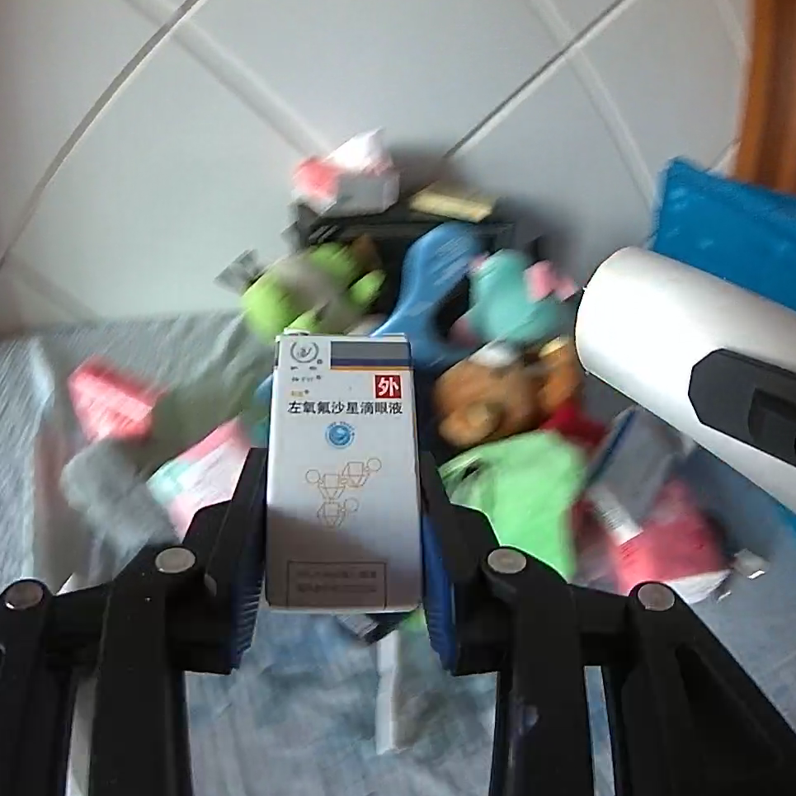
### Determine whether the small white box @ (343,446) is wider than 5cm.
No

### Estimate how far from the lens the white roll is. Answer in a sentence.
Its depth is about 12.0cm.

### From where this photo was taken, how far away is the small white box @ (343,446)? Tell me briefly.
Depth: 10.0cm.

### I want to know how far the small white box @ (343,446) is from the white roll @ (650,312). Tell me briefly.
Looks like 9.1cm.

